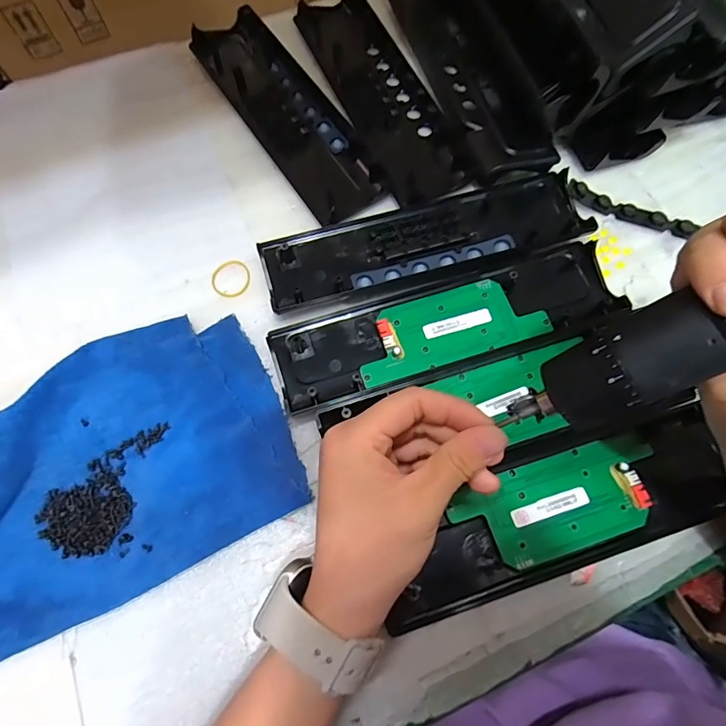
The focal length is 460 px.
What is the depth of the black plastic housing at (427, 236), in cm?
34.8
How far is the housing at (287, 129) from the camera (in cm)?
39.8
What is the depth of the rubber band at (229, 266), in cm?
34.7
